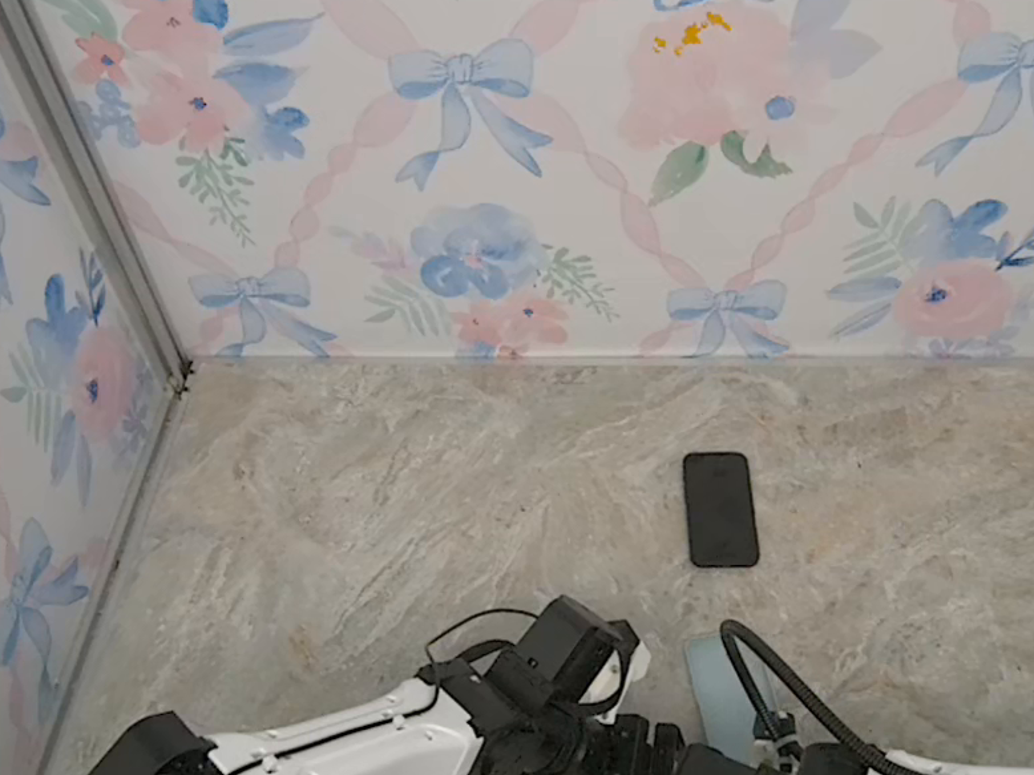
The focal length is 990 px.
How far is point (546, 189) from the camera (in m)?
1.08
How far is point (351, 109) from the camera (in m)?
1.01
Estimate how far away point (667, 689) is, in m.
0.96
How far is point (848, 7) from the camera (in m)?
0.93
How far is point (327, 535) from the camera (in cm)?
107.3
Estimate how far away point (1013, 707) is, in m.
0.95
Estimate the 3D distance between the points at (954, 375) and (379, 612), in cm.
75.2
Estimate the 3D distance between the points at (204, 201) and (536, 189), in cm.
36.6
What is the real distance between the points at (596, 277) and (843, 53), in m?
0.37
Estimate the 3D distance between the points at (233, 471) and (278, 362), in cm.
17.1
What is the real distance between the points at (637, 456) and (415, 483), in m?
0.26
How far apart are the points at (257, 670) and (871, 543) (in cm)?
64.9
